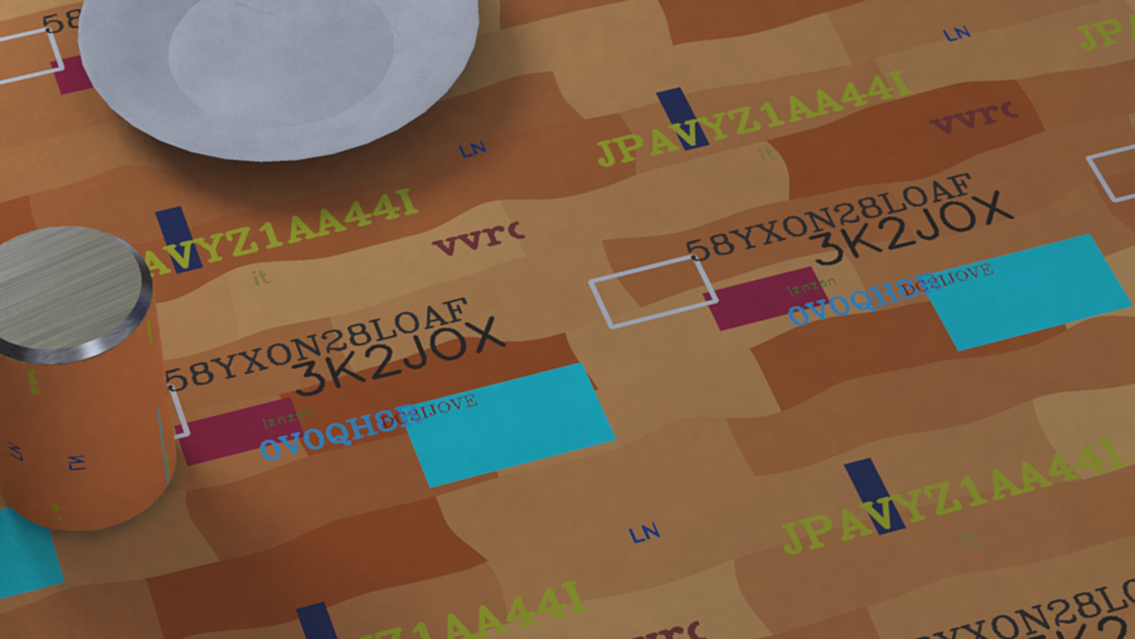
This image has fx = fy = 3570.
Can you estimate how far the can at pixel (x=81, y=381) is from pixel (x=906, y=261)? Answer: 1.2 ft
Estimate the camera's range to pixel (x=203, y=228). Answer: 5.1 ft
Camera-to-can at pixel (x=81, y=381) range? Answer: 4.5 ft
